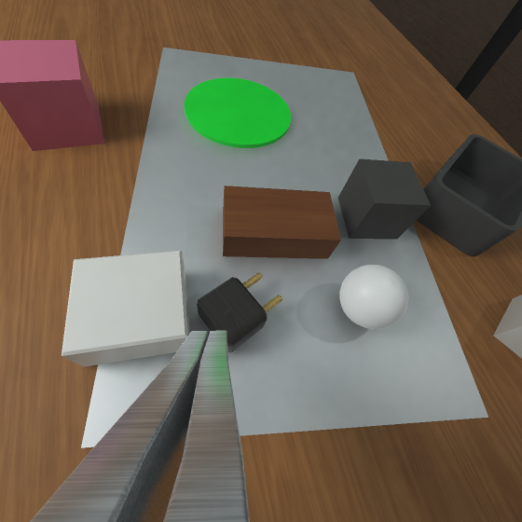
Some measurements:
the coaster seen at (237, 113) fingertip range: 10 inches
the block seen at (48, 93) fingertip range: 8 inches
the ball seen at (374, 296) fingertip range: 4 inches
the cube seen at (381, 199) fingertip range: 6 inches
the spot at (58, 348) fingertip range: 4 inches
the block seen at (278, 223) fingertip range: 4 inches
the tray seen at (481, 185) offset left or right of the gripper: 9 inches to the right
